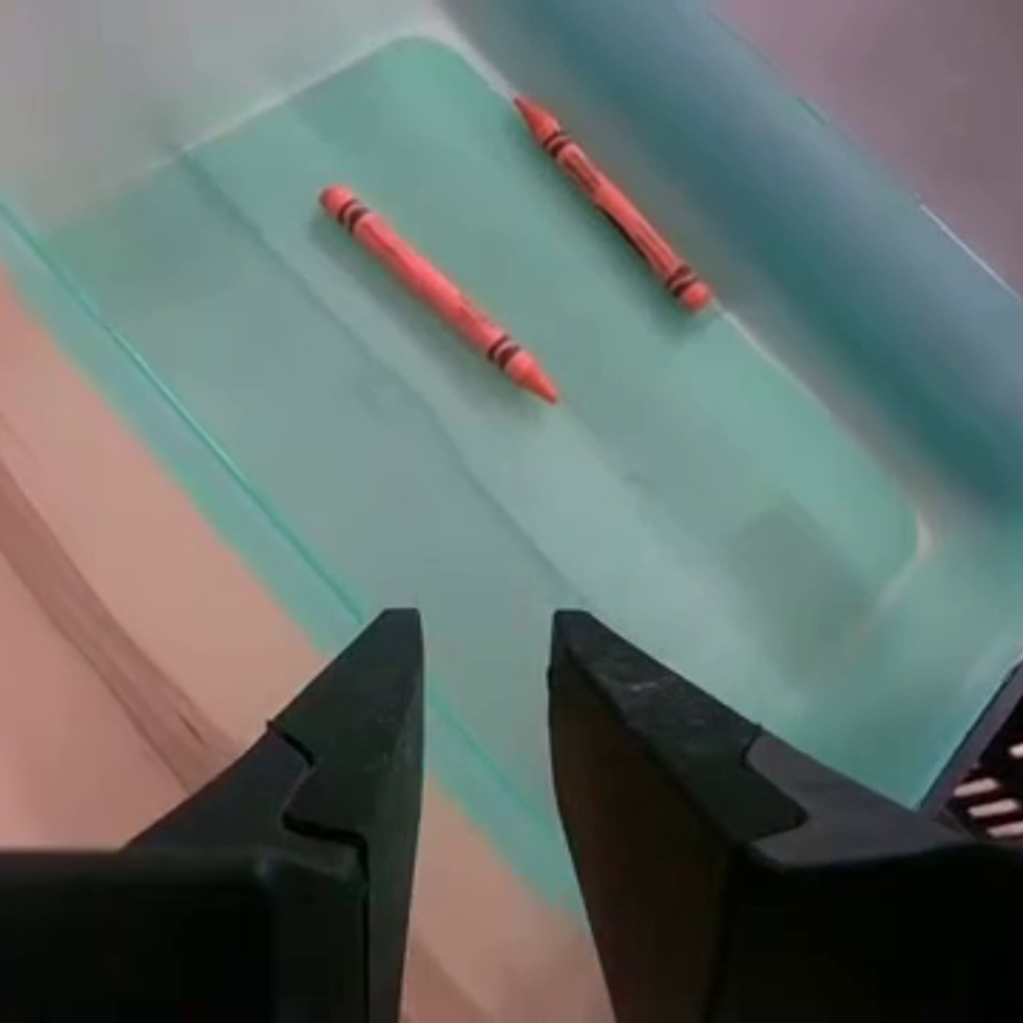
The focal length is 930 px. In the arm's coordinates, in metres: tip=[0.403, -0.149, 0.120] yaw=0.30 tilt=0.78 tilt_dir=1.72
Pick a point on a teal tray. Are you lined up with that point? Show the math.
Teal tray: pixel (990, 373)
Going straight down, the gripper lands at: (379, 783)
Gap right in the picture ≈ 0.157 m
Gap up in the picture ≈ 0.104 m
Picture right, in the arm's axes = (cos(yaw), sin(yaw)) = (cos(0.30), sin(0.30)) = (0.955, 0.296)
Picture up, in the arm's axes = (-sin(yaw), cos(yaw)) = (-0.296, 0.955)
Move = gap right · picture right + gap up · picture up = 0.157 · (0.955, 0.296) + 0.104 · (-0.296, 0.955) = (0.119, 0.146) m
Goal = tip + move = (0.403, -0.149) + (0.119, 0.146) = (0.522, -0.003) m
Distance to move = √(0.119² + 0.146²) = 0.188 m
Lined up (within 0.02 m)? 0.188 ≥ 0.02, so no
